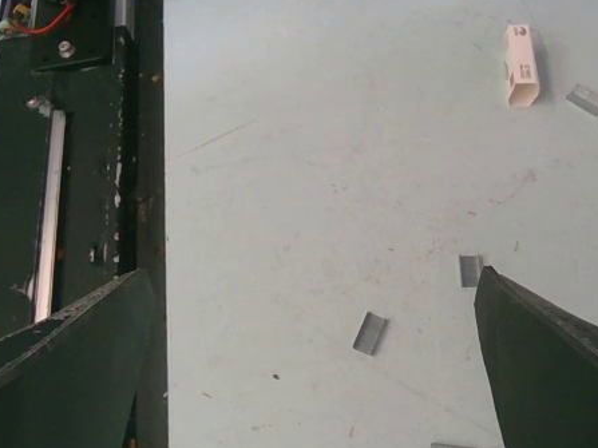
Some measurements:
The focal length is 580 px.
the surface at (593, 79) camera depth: 43 centimeters
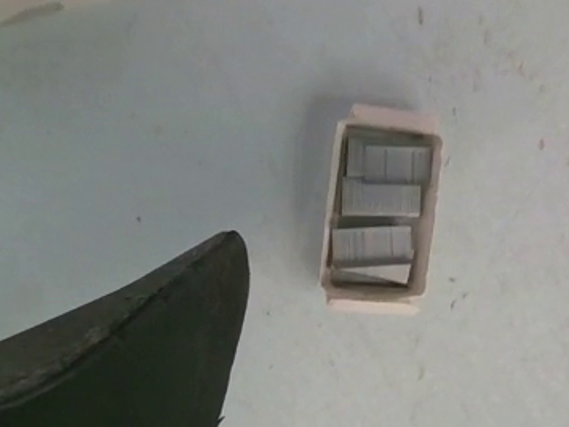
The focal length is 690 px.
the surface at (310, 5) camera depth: 23 centimeters
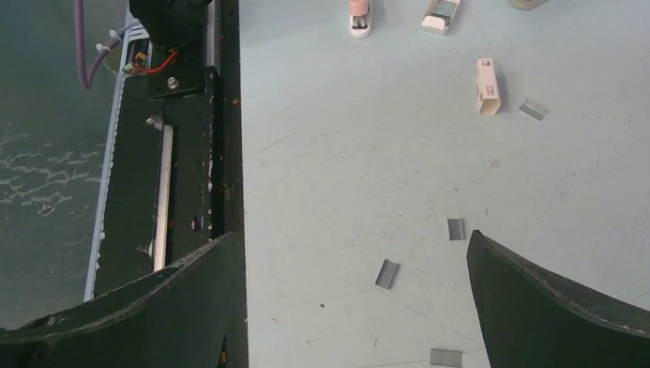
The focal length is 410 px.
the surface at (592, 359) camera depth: 7 centimeters
